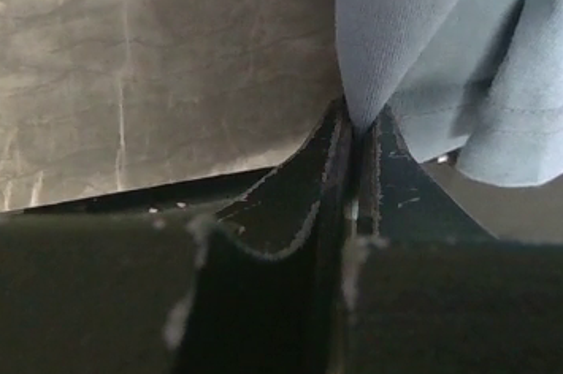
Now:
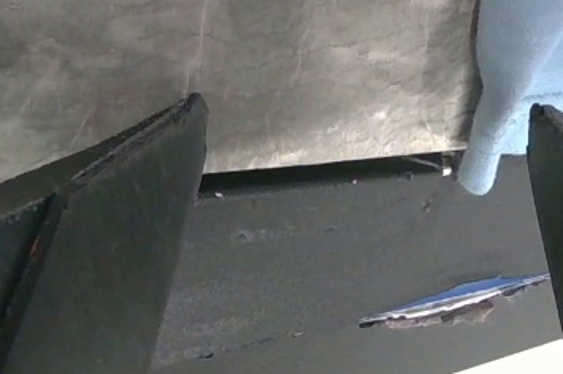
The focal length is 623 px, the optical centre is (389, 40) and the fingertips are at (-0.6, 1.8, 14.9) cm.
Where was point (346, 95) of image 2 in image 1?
[313, 90]
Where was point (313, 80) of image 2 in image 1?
[271, 77]
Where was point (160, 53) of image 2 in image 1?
[82, 65]
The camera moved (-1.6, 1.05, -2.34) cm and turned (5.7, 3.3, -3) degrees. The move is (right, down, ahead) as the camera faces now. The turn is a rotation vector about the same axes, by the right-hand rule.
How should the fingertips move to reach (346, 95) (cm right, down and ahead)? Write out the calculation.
Match in image 1: (313, 90)
Lens distortion: small
With the camera's turn undone = (313, 90) rotated by (-5.7, -3.3, 3) degrees = (271, 149)
Disparity in x = 271 - 346 = -75 px
Pixels from centre = 271 - 389 = -118 px
Depth = (focal length * move right - pixels from centre * move ahead) / disparity = (623 * (-1.6) - (-118) * (-2.34)) / (-75) = (-996.8 - 276.12) / (-75) = -1272.92 / (-75) = 17.0 cm
Right of the camera = (x - centre x) * depth / focal length = (346 - 389) * 17.0 / 623 = -1.2 cm
Down from the camera = (y - centre y) * depth / focal length = (95 - 40) * 17.0 / 623 = 1.5 cm
Offset = (right, down, depth) - fingertips = (-1.2, 1.5, 17.0) - (-0.6, 1.8, 14.9) = (-0.6, -0.3, 2.1) cm
Would closing now pinch that exact spot? maybe
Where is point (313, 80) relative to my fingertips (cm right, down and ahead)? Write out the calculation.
Match in image 1: (271, 77)
Lens distortion: small
With the camera's turn undone = (271, 77) rotated by (-5.7, -3.3, 3) degrees = (228, 133)
Disparity in x = 228 - 313 = -85 px
Pixels from centre = 228 - 389 = -161 px
Depth = (focal length * move right - pixels from centre * move ahead) / disparity = (623 * (-1.6) - (-161) * (-2.34)) / (-85) = (-996.8 - 376.74) / (-85) = -1373.54 / (-85) = 16.2 cm
Right of the camera = (x - centre x) * depth / focal length = (313 - 389) * 16.2 / 623 = -2.0 cm
Down from the camera = (y - centre y) * depth / focal length = (80 - 40) * 16.2 / 623 = 1.0 cm
Offset = (right, down, depth) - fingertips = (-2.0, 1.0, 16.2) - (-0.6, 1.8, 14.9) = (-1.4, -0.8, 1.3) cm
Would closing now pinch that exact spot? maybe
